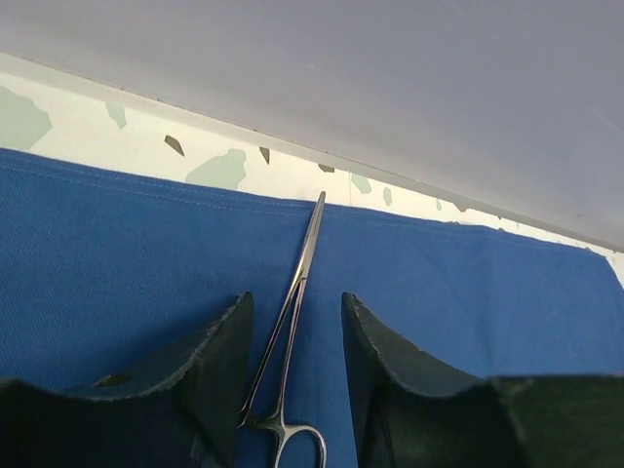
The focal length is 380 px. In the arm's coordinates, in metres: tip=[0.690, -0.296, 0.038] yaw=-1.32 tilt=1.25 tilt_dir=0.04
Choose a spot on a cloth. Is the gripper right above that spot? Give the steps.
Cloth: at (118, 262)
Spot straight below the gripper: (281, 304)
Gap right in the picture ≈ -0.063 m
Gap up in the picture ≈ 0.008 m
Picture right, in the arm's axes = (cos(yaw), sin(yaw)) = (cos(-1.32), sin(-1.32)) = (0.248, -0.969)
Picture up, in the arm's axes = (-sin(yaw), cos(yaw)) = (0.969, 0.248)
Move = gap right · picture right + gap up · picture up = -0.063 · (0.248, -0.969) + 0.008 · (0.969, 0.248) = (-0.008, 0.063) m
New position = tip + move = (0.690, -0.296) + (-0.008, 0.063) = (0.682, -0.233) m
Length of the move = √((-0.008)² + 0.063²) = 0.064 m
Lined up (within 0.02 m)? 0.064 ≥ 0.02, so no
